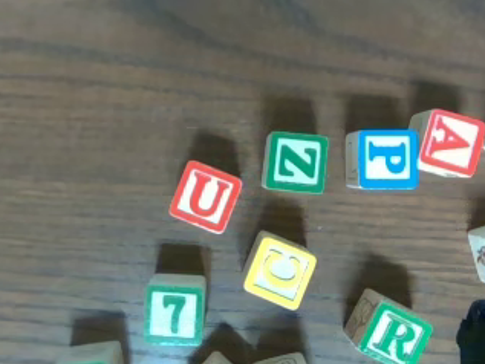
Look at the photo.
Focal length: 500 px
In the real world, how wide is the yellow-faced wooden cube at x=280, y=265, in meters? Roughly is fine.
Approximately 0.03 m
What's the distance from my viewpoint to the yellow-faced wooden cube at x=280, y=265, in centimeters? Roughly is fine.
Approximately 25 cm
